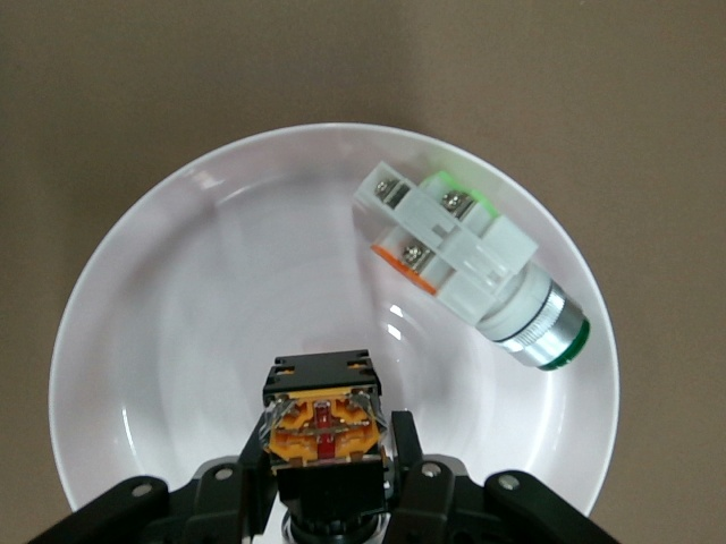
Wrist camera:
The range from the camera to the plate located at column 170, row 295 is 5.9 inches.
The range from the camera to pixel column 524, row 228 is 5.5 inches.
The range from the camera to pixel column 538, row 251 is 5.6 inches.
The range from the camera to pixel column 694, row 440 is 6.8 inches.
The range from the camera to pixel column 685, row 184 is 6.3 inches.
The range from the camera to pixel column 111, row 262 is 5.4 inches.
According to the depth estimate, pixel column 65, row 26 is 5.5 inches from the camera.
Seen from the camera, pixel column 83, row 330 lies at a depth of 5.5 inches.
